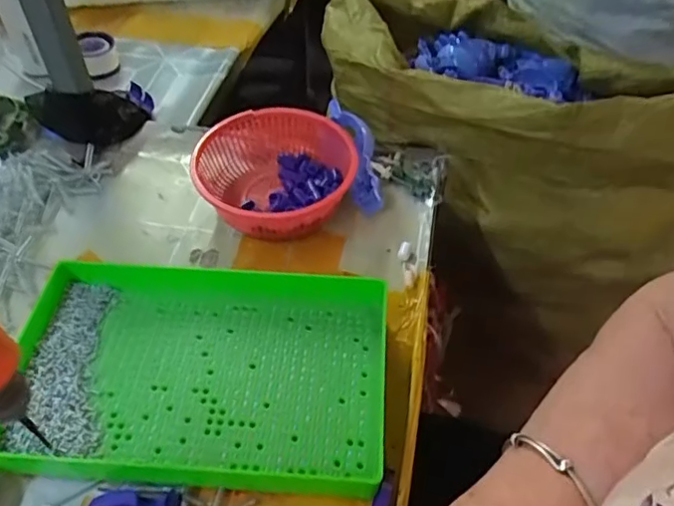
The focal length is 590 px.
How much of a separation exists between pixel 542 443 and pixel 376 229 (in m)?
0.232

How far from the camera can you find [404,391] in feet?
1.325

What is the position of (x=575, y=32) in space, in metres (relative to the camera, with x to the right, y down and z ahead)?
(0.303, -0.280, 0.748)

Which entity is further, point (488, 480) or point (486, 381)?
point (486, 381)

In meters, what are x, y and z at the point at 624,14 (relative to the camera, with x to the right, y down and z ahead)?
(0.336, -0.279, 0.690)

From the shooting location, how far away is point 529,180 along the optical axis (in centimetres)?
57.9

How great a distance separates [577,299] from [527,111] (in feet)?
0.738

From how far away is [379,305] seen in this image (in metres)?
0.429

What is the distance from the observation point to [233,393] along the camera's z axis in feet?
1.283

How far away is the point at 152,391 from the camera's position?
390 millimetres

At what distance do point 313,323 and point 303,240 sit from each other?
92 mm

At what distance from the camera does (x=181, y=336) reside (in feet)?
1.377

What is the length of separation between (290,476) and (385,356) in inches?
4.28

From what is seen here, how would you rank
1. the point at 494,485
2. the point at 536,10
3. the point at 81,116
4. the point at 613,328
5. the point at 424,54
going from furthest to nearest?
the point at 536,10 → the point at 424,54 → the point at 81,116 → the point at 613,328 → the point at 494,485

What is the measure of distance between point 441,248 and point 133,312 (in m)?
0.317

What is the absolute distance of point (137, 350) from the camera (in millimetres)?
413

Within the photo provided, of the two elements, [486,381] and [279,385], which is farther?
[486,381]

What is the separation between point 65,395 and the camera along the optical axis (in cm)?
38.2

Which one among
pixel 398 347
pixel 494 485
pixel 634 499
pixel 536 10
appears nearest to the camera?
pixel 634 499

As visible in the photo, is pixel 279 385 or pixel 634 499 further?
pixel 279 385

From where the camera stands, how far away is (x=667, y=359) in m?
0.344

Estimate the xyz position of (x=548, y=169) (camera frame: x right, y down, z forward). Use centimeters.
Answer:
(20.2, -7.9, 56.3)

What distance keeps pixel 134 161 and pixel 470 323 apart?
1.337ft
